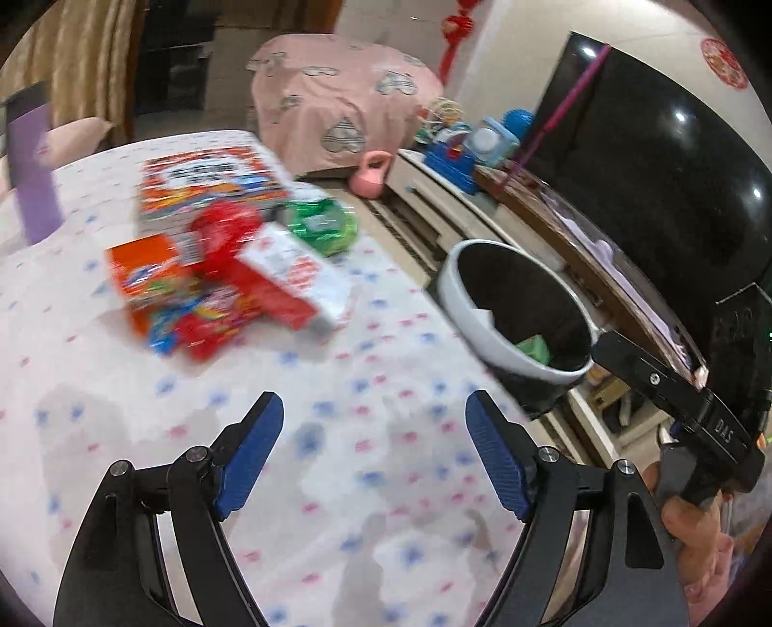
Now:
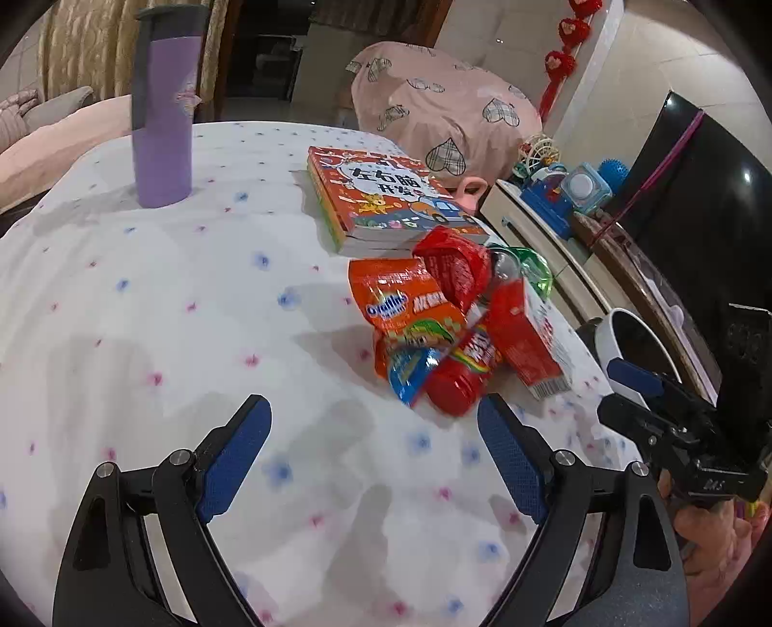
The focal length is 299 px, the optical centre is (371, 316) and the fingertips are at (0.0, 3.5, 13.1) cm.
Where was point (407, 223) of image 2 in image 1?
[197, 205]
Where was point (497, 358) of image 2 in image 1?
[247, 304]
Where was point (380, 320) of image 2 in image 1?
[130, 289]
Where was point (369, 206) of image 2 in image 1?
[171, 199]
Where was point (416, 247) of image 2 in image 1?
[191, 224]
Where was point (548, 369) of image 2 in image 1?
[300, 308]
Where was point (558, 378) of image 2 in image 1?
[318, 316]
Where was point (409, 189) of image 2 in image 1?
[222, 174]
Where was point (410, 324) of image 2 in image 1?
[146, 288]
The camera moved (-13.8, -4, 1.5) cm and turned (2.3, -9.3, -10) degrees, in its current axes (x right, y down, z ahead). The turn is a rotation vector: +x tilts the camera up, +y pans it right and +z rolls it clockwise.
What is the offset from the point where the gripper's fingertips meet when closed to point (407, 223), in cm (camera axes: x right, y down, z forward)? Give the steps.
Match in image 1: (197, 205)
Lens distortion: too large to triangulate
Depth ≈ 24.9 cm
Right of the camera ≈ 3.1 cm
Down from the camera ≈ -8.1 cm
From the fingertips = (right, down, depth) - fingertips = (3.1, -8.1, 24.9) - (0.0, 3.5, 13.1) = (3.1, -11.6, 11.8) cm
Between the fingers? no
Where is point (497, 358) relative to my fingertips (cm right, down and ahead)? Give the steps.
Match in image 1: (247, 304)
Lens distortion: too large to triangulate
Depth ≈ 18.3 cm
Right of the camera ≈ 8.3 cm
Down from the camera ≈ 2.8 cm
From the fingertips = (right, down, depth) - fingertips = (8.3, 2.8, 18.3) - (0.0, 3.5, 13.1) = (8.3, -0.7, 5.2) cm
Between the fingers? no
